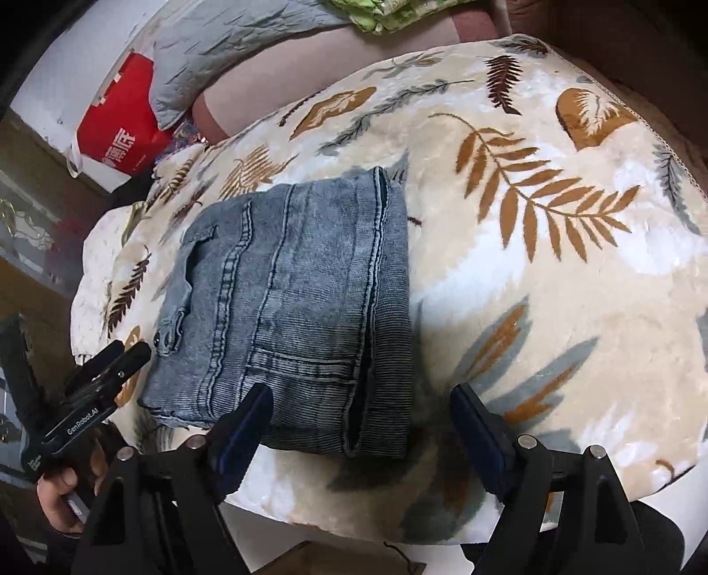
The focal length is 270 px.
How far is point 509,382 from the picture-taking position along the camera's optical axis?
123 millimetres

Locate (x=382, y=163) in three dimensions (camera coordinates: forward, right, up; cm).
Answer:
(22.9, 2.2, 13.9)

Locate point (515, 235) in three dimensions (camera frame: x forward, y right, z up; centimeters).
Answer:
(15.0, 10.2, 4.9)

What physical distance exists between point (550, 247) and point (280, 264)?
0.575 ft

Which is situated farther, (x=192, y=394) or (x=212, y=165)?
(x=212, y=165)

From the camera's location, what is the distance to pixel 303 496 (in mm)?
148

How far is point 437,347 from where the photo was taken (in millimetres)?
146

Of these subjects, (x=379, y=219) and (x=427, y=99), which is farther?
(x=427, y=99)

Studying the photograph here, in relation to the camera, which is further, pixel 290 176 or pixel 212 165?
pixel 212 165

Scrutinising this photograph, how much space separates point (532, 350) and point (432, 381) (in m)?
0.059

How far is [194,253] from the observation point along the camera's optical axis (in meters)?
0.205

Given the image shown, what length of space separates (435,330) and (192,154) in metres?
0.783

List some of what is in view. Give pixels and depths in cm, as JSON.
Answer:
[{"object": "blanket", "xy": [552, 274], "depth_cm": 13.0}, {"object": "pants", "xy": [301, 304], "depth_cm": 15.6}]

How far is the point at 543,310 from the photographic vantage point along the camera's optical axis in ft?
0.416

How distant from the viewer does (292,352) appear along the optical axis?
146 millimetres

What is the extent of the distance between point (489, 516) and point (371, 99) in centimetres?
46.7

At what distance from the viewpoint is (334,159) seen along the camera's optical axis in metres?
0.246

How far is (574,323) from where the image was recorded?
0.115 meters
